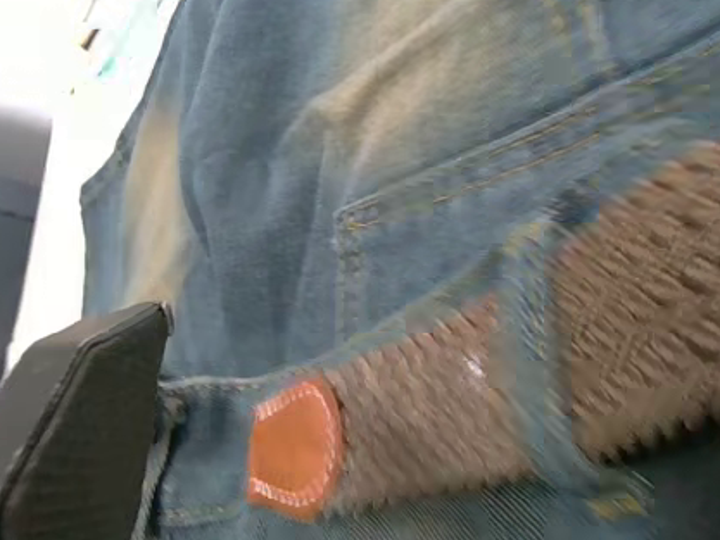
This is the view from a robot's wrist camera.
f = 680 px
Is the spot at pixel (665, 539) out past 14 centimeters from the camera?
No.
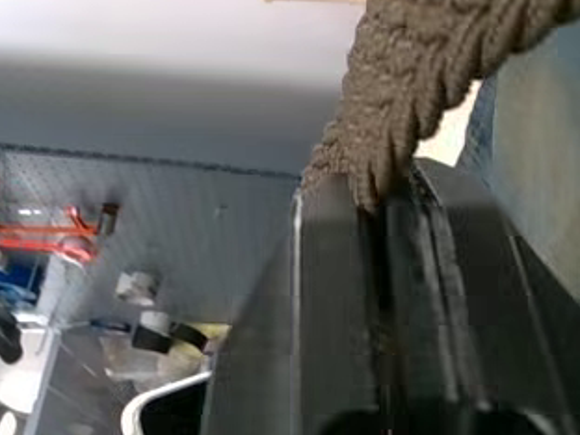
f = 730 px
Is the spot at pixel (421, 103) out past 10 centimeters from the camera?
No.
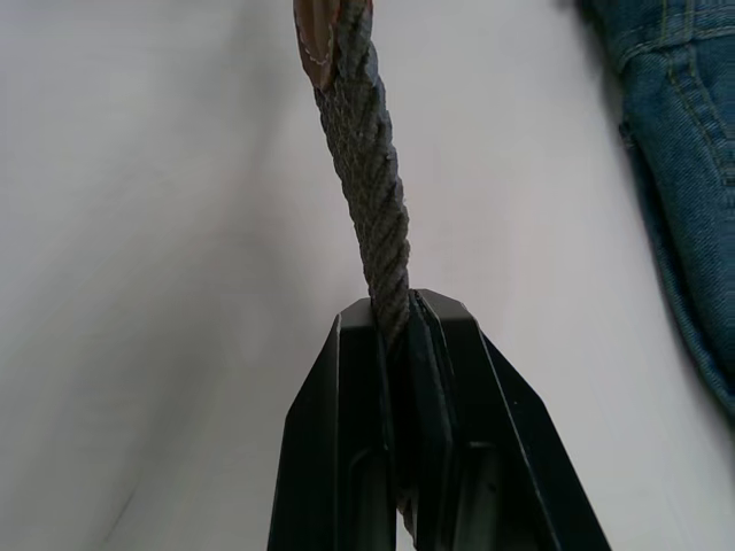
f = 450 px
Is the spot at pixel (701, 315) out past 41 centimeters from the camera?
No.
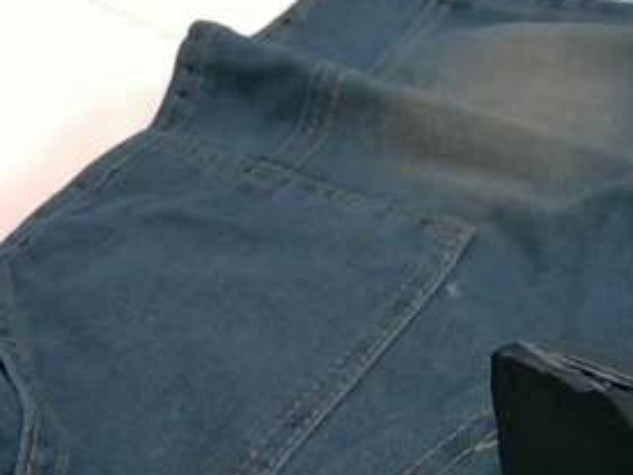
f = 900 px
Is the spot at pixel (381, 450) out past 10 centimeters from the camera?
Yes.
